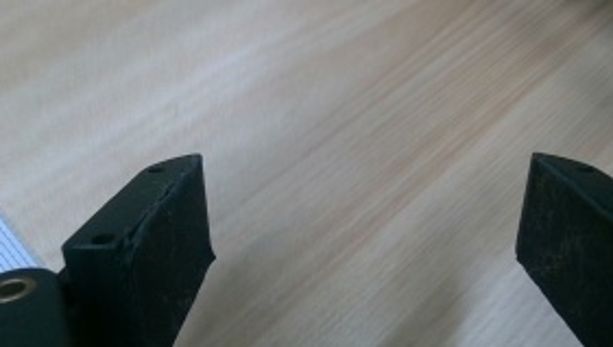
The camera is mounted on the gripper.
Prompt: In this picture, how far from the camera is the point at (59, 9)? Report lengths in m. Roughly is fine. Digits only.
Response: 0.15

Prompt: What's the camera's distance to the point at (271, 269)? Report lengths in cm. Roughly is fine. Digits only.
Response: 12

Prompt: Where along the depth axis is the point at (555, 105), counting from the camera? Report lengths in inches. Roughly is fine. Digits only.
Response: 6

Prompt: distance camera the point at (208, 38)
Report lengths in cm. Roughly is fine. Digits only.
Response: 15

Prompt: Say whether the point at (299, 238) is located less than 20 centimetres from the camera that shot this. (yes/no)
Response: Yes.

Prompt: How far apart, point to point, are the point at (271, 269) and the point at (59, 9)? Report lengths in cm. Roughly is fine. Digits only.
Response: 10

